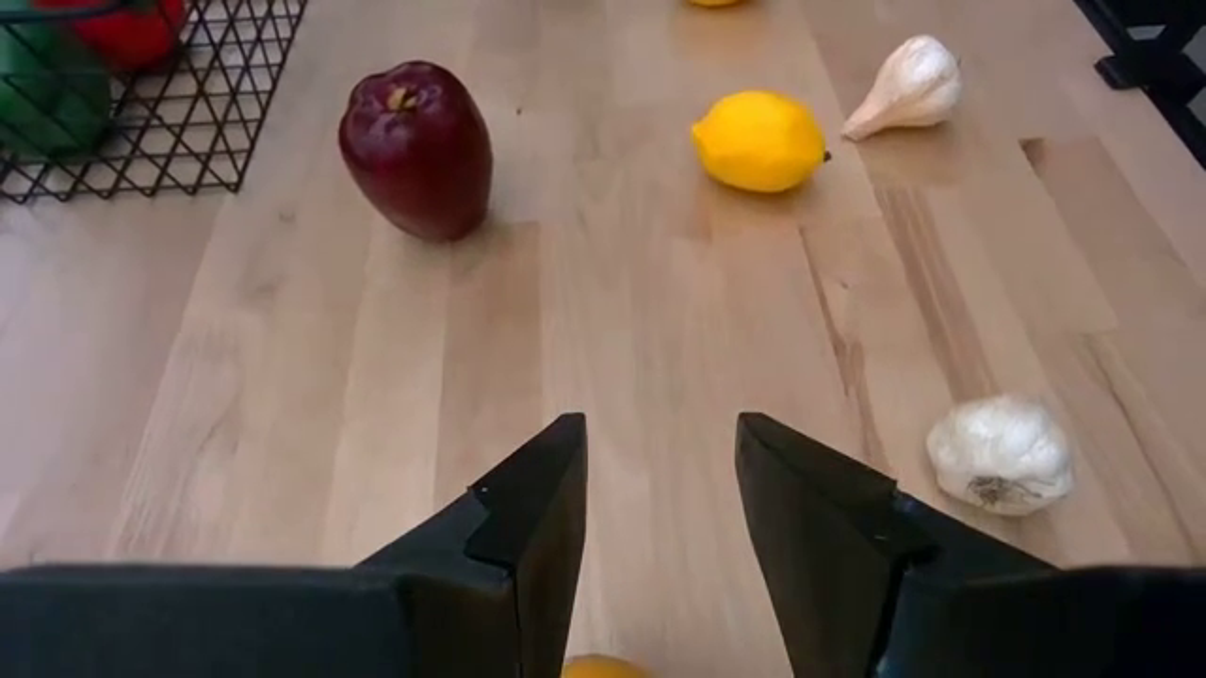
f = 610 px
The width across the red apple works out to 66 mm.
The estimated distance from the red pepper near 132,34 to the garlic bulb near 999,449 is 539 mm.
